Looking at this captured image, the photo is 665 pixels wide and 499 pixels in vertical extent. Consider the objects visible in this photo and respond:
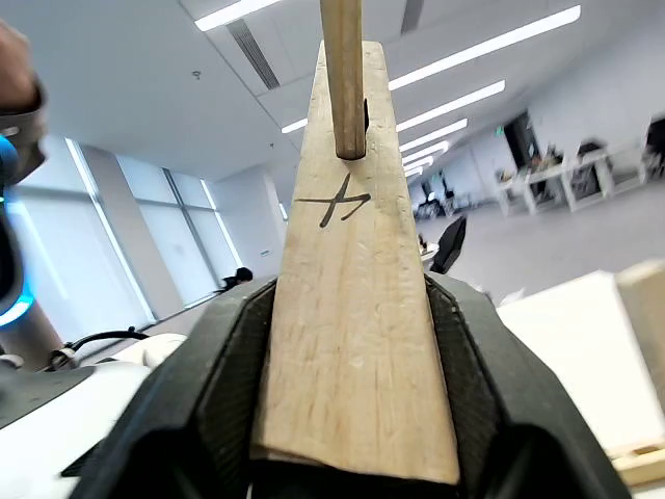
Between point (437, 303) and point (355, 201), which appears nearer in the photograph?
point (437, 303)

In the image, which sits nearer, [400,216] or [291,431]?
[291,431]

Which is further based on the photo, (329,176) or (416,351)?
(329,176)

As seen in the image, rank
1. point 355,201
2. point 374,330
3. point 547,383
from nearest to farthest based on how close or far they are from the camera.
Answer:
point 547,383 < point 374,330 < point 355,201

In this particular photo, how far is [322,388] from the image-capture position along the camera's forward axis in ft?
0.23

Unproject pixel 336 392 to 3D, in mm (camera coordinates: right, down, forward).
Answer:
(-1, 28, 69)

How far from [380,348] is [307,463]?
28 mm

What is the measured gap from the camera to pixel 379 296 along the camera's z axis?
0.08m

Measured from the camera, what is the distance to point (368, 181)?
11.0cm

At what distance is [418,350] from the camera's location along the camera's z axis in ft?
0.24

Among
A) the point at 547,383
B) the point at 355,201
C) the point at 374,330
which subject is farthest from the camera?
the point at 355,201

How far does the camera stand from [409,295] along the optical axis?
0.08 meters

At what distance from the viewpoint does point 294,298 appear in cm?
8.6

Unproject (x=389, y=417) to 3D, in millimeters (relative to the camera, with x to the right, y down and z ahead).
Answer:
(10, 32, 66)

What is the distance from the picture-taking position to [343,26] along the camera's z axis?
0.266 ft

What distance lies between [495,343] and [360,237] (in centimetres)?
4.9

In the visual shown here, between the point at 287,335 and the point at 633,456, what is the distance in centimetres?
40.8

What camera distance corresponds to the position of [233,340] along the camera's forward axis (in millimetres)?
64

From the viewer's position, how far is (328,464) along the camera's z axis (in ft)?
0.21

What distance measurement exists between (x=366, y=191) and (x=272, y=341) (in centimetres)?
5.9

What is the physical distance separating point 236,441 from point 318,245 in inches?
2.15

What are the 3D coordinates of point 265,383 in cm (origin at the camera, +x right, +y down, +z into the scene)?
(-1.8, 2.7, 7.3)

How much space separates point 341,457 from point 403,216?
68 millimetres
